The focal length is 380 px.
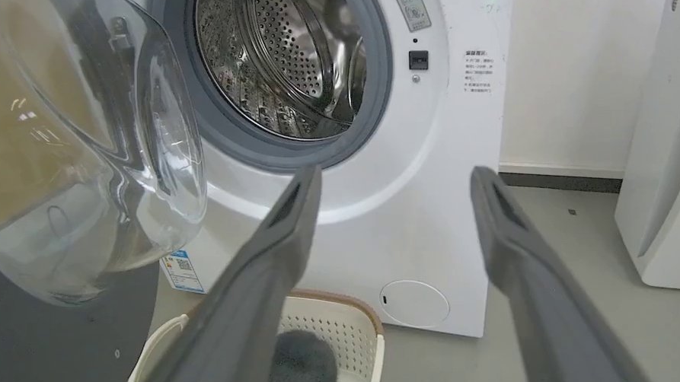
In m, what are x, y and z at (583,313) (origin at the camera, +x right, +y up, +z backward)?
(0.043, -0.022, -0.063)

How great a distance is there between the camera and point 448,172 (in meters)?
0.46

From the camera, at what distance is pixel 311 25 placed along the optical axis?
0.81 meters

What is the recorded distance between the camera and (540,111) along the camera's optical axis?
2.766ft

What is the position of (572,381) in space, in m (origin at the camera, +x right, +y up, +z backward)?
(0.036, -0.030, -0.055)

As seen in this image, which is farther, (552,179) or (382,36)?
(552,179)

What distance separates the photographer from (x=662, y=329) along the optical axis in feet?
1.92

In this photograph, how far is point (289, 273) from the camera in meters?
0.09

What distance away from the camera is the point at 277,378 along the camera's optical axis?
1.683ft

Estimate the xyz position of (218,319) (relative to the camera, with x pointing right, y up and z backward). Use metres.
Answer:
(-0.020, -0.021, -0.068)

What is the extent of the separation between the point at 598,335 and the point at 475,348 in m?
0.65

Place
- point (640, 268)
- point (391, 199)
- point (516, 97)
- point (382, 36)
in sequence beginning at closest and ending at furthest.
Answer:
point (382, 36) < point (391, 199) < point (640, 268) < point (516, 97)

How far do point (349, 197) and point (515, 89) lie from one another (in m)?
0.55

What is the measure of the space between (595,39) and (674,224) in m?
0.42

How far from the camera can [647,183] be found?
2.034 ft

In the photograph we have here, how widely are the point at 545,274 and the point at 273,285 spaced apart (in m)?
0.05

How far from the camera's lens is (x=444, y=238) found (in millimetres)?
518

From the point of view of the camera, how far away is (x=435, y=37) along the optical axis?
15.37 inches

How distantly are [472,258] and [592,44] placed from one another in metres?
0.59

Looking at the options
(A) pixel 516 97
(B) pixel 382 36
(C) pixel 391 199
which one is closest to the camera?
(B) pixel 382 36

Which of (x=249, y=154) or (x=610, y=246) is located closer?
(x=249, y=154)

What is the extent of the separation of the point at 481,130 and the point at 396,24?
0.15 meters

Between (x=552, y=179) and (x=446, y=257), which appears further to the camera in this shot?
(x=552, y=179)
